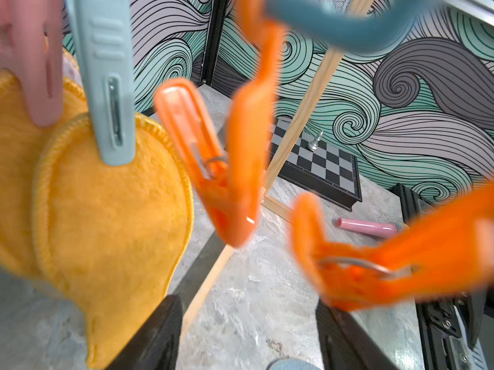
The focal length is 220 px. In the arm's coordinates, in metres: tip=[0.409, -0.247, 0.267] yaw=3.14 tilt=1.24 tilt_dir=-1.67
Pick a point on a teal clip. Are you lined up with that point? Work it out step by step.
Teal clip: pixel (110, 110)
Going straight down, the gripper lands at: (192, 367)
Offset right in the image ≈ -0.071 m
Offset up in the image ≈ 0.057 m
Image right, in the arm's axes = (cos(yaw), sin(yaw)) = (cos(3.14), sin(3.14)) = (-1.000, 0.002)
Image up, in the arm's axes = (-sin(yaw), cos(yaw)) = (-0.002, -1.000)
Move = offset right · image right + offset up · image up = -0.071 · (-1.000, 0.002) + 0.057 · (-0.002, -1.000) = (0.071, -0.057) m
Goal = tip + move = (0.409, -0.247) + (0.071, -0.057) = (0.480, -0.304) m
Distance to move = √(0.071² + (-0.057)²) = 0.091 m
Lined up (within 0.02 m)? 0.091 ≥ 0.02, so no
